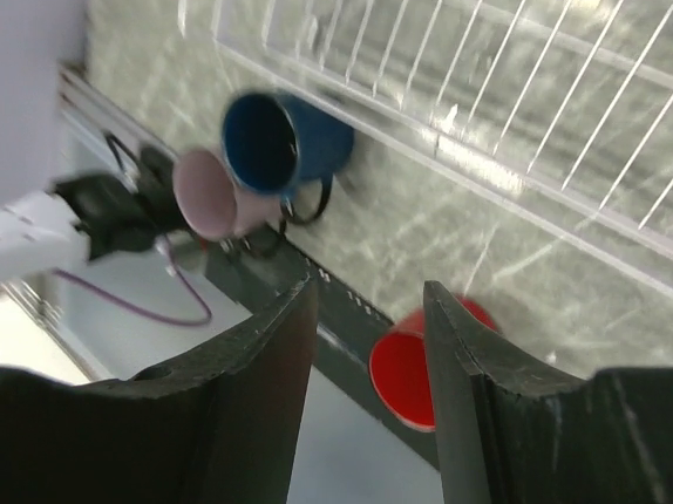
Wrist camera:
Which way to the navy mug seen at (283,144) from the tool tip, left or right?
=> left
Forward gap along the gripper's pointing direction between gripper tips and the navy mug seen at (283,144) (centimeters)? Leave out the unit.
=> 27.2
